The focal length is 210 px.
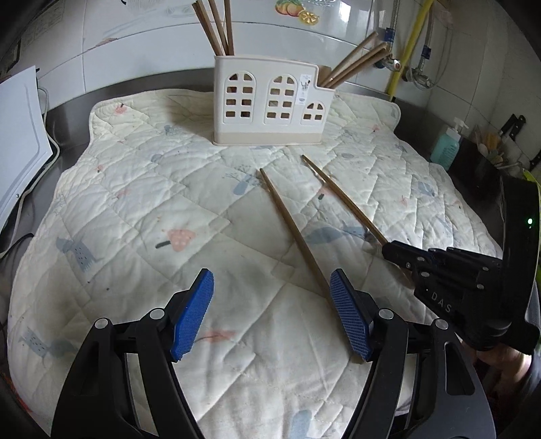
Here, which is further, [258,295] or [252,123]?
[252,123]

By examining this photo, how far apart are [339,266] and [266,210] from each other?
9.4 cm

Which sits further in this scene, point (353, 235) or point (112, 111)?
point (112, 111)

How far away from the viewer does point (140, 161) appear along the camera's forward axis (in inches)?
10.14

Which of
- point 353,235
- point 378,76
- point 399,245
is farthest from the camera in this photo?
point 378,76

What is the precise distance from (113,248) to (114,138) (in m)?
0.299

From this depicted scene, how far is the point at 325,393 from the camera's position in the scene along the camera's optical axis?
10.2cm

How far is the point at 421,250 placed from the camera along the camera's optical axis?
161 mm

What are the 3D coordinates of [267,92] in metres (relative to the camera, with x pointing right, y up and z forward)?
(-0.007, 0.182, 0.260)

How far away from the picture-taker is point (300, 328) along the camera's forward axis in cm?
13.7

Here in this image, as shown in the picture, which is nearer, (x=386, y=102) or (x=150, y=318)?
(x=150, y=318)

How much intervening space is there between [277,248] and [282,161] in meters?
0.149

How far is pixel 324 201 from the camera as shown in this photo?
9.42 inches

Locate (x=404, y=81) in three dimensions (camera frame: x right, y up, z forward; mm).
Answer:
(391, 405, 425)

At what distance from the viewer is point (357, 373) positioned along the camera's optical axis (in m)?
0.112

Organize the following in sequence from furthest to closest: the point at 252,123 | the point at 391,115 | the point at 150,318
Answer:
1. the point at 391,115
2. the point at 252,123
3. the point at 150,318

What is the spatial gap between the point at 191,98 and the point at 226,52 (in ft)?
0.545

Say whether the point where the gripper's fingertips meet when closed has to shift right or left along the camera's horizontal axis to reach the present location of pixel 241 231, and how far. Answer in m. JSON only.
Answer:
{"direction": "left", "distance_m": 0.029}

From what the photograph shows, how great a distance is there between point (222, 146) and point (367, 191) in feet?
0.735

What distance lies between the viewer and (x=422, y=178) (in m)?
0.334

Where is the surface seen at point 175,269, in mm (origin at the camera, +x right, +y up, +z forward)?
(-81, -43, 155)

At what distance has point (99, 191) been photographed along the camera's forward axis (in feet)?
0.672

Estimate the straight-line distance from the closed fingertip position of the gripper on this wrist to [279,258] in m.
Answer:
0.049

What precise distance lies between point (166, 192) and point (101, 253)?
10.2 centimetres

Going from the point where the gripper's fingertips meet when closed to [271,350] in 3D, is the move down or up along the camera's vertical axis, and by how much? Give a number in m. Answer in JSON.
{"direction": "down", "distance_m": 0.057}

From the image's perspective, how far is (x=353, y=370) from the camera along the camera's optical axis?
0.373 feet

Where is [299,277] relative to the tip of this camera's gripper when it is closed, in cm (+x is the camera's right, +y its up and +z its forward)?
(2.2, -1.5, 3.7)
